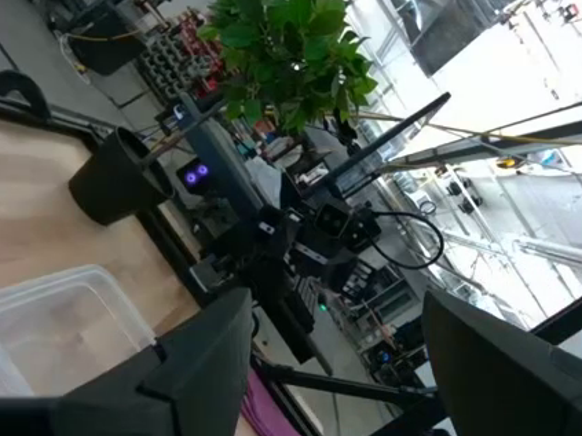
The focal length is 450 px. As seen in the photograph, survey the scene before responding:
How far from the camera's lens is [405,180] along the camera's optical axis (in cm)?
485.5

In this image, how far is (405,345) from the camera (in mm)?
4039

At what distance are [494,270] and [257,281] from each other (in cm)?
446.0

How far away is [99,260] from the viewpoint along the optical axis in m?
0.58

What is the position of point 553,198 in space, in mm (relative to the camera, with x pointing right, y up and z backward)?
(2426, 176, -4052)

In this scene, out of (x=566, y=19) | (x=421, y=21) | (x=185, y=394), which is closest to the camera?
(x=185, y=394)

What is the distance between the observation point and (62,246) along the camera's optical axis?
0.52 m

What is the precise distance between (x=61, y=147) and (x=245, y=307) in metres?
0.68

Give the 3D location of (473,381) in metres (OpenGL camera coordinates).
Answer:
(0.033, -0.029, -0.078)

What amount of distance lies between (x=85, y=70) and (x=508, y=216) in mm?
4157

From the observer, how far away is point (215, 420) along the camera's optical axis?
7.3 cm

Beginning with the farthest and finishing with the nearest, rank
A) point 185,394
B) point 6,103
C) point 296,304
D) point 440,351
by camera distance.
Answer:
point 296,304
point 6,103
point 440,351
point 185,394

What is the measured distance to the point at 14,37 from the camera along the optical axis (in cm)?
279.8

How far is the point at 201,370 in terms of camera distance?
6.7 cm

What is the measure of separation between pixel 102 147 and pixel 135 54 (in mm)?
3492

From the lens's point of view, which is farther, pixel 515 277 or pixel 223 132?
pixel 515 277

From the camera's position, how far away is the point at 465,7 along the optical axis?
3640 mm

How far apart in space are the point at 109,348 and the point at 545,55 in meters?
3.79

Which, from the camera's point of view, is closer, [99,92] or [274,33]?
[274,33]

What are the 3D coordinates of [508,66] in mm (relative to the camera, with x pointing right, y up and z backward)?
(1789, 1244, -3647)

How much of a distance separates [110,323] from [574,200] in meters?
4.30

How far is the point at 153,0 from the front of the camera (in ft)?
12.03

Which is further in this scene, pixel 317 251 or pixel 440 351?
pixel 317 251
